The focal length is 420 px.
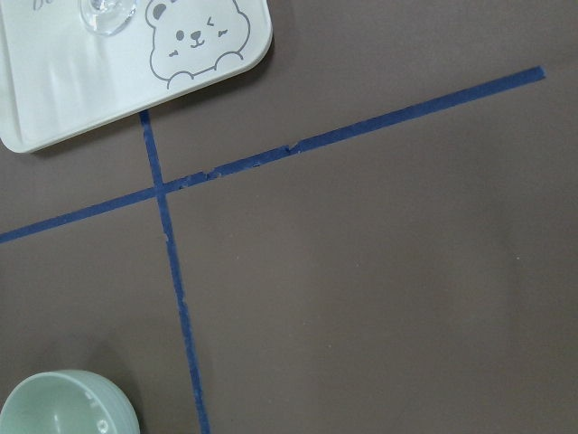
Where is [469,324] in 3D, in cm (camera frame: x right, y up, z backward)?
(13.2, -8.0, -30.7)

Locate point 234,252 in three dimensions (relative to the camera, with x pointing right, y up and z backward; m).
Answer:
(-0.049, -0.032, -0.365)

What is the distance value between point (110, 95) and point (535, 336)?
0.417m

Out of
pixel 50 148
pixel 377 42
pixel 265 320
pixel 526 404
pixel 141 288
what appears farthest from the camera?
pixel 50 148

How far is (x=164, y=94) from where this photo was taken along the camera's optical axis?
375 millimetres

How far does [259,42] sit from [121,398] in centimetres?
33.1

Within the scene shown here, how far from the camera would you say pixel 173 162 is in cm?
38.5

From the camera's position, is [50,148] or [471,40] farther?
[50,148]

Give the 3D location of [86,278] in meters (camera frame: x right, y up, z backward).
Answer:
(-0.202, -0.062, -0.413)

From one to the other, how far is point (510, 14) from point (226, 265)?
295 mm

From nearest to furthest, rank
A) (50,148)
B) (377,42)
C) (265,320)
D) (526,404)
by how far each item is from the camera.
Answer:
(526,404)
(377,42)
(265,320)
(50,148)

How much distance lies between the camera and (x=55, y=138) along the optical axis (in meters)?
0.414

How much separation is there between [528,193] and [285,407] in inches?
9.93

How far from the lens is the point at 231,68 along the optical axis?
1.196 ft

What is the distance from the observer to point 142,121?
1.301 feet

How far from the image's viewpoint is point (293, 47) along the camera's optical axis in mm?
352

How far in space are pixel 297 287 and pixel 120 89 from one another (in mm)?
255

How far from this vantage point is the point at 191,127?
38.0cm

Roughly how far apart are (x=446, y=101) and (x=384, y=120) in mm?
47

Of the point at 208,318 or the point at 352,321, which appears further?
the point at 208,318

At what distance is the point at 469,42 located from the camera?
0.310 m

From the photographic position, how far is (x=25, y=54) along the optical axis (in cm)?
44.1
